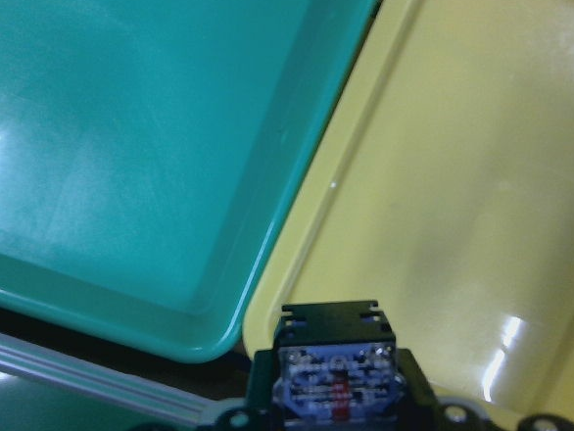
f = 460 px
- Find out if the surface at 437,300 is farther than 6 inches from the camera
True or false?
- True.
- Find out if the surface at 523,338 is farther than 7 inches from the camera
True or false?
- True.
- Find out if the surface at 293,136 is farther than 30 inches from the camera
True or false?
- False.
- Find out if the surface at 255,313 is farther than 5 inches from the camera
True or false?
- True.
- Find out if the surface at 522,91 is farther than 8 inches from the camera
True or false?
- True.
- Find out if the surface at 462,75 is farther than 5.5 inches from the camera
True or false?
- True.
